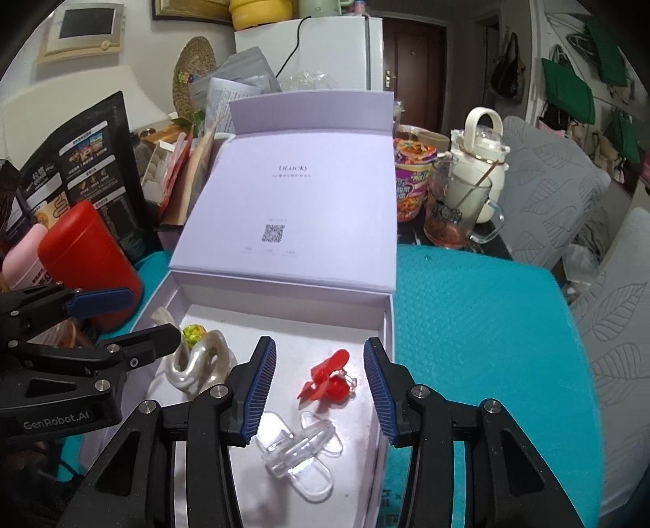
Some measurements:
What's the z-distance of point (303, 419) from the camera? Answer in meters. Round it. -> In this image, the depth of point (303, 419) is roughly 0.18 meters.
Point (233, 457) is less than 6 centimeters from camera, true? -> no
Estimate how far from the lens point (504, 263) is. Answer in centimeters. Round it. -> Point (504, 263) lies at roughly 26 centimeters from the camera.
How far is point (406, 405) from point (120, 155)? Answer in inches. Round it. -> In the real scene, point (406, 405) and point (120, 155) are separated by 15 inches, point to point.
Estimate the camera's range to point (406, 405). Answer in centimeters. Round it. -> Point (406, 405) sits 7 centimeters from the camera.
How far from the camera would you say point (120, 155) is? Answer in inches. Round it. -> Point (120, 155) sits 9 inches from the camera.
